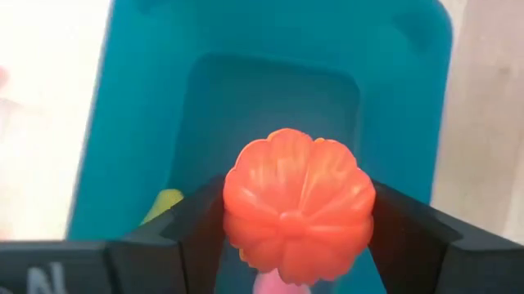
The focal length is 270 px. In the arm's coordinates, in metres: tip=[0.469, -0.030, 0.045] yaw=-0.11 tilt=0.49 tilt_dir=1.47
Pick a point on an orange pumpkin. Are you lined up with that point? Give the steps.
Orange pumpkin: at (299, 191)
Spot straight below the gripper: (286, 191)
Error right in the image ~ 0.002 m
Error up in the image ~ 0.001 m
Image right, in the arm's axes = (cos(yaw), sin(yaw)) = (cos(-0.11), sin(-0.11)) = (0.994, -0.110)
Image up, in the arm's axes = (-sin(yaw), cos(yaw)) = (0.110, 0.994)
Move = error right * image right + error up * image up = 0.002 * (0.994, -0.110) + 0.001 * (0.110, 0.994) = (0.002, 0.001) m
New position = tip + move = (0.469, -0.030) + (0.002, 0.001) = (0.471, -0.029) m
Distance to move = sqrt(0.002**2 + 0.001**2) = 0.002 m
Lined up (within 0.02 m)? 0.002 < 0.02, so yes
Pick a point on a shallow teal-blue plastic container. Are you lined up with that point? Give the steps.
Shallow teal-blue plastic container: at (228, 69)
Spot straight below the gripper: (286, 191)
Error right in the image ~ -0.031 m
Error up in the image ~ 0.073 m
Image right, in the arm's axes = (cos(yaw), sin(yaw)) = (cos(-0.11), sin(-0.11)) = (0.994, -0.110)
Image up, in the arm's axes = (-sin(yaw), cos(yaw)) = (0.110, 0.994)
Move = error right * image right + error up * image up = -0.031 * (0.994, -0.110) + 0.073 * (0.110, 0.994) = (-0.023, 0.076) m
New position = tip + move = (0.469, -0.030) + (-0.023, 0.076) = (0.446, 0.046) m
Distance to move = sqrt((-0.023)**2 + 0.076**2) = 0.079 m
Lined up (within 0.02 m)? 0.079 >= 0.02, so no
